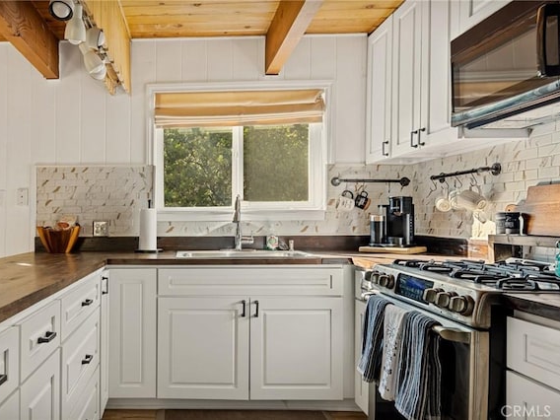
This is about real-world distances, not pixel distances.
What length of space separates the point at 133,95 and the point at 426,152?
6.29 ft

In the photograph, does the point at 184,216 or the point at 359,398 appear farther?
the point at 184,216

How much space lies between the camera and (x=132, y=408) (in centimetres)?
281

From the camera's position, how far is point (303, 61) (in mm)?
3396

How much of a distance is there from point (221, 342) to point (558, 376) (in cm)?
185

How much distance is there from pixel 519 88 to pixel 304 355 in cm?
175

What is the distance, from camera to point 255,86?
338 cm

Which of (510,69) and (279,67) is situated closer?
(510,69)

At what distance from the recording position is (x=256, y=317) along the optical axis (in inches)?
109

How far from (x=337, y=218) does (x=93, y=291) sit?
166 centimetres

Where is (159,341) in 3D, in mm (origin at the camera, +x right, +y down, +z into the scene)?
(-660, 719, 2748)

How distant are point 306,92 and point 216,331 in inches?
66.1

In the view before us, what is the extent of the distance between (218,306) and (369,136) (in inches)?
58.4

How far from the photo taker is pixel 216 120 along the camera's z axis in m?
3.38

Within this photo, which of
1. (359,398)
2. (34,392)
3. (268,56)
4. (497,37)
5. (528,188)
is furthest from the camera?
(268,56)

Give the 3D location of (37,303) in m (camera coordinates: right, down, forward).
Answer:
(-0.74, 0.29, 1.54)

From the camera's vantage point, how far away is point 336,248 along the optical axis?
11.1 ft

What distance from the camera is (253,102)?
3.39 m

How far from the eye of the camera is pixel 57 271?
6.74 ft

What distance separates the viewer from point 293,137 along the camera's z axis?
3.50 metres

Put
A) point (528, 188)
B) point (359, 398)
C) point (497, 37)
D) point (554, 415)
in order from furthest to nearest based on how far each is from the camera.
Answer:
point (359, 398)
point (528, 188)
point (497, 37)
point (554, 415)

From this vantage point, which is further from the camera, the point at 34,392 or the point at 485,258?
the point at 485,258

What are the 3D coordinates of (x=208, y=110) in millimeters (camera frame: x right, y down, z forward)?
(-479, -664, 3374)
